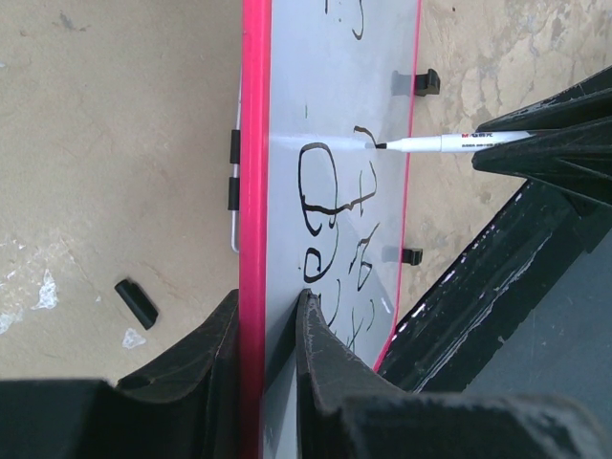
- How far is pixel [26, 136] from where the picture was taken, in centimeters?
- roughly 27.2 centimeters
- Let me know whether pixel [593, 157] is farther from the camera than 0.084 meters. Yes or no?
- yes
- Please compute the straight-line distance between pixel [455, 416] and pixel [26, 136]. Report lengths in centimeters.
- roughly 32.3 centimeters
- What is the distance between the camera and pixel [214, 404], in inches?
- roughly 2.7 inches
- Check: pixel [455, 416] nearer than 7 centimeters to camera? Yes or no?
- yes
